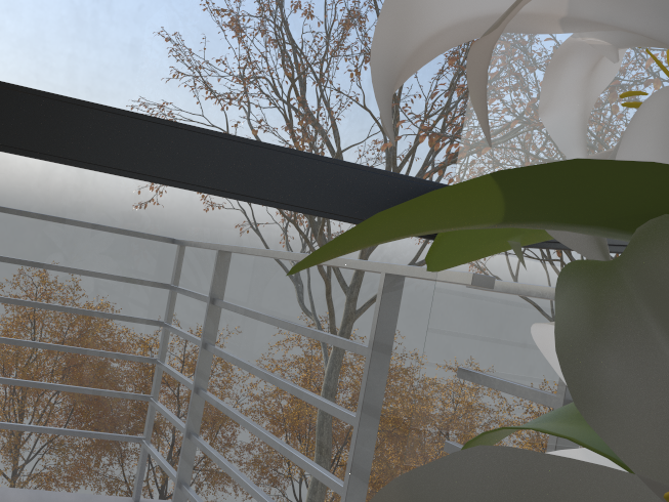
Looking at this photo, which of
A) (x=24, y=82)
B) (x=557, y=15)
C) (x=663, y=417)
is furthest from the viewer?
(x=24, y=82)

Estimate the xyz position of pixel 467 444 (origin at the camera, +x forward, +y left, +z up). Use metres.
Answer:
(0.36, -0.05, -0.08)

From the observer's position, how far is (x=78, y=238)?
3644 millimetres

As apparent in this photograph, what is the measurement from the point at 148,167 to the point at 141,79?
2623 millimetres

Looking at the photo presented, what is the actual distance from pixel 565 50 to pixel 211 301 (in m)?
6.85

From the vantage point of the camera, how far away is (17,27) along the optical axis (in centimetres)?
354

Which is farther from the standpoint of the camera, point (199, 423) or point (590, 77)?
point (199, 423)

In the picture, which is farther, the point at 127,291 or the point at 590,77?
the point at 127,291

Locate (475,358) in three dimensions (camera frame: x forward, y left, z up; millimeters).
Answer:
(3838, -588, -447)

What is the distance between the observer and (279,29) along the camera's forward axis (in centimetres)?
2159

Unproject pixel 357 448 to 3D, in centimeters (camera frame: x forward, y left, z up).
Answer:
(635, -16, -138)

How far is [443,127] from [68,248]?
67.2 feet

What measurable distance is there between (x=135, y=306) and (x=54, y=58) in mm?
1058

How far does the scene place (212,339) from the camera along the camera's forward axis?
23.1 feet

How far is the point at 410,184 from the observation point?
4.82ft

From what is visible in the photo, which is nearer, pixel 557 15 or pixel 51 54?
pixel 557 15

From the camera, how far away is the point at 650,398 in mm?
203

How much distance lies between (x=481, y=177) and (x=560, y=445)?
19.0 feet

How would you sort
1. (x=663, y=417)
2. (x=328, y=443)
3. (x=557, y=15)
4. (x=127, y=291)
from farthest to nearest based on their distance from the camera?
1. (x=328, y=443)
2. (x=127, y=291)
3. (x=557, y=15)
4. (x=663, y=417)

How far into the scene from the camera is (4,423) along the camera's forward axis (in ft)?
21.8

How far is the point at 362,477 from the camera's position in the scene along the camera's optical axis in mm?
6604

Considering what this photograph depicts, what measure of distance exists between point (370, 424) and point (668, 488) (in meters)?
6.34

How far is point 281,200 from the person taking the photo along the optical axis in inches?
54.4
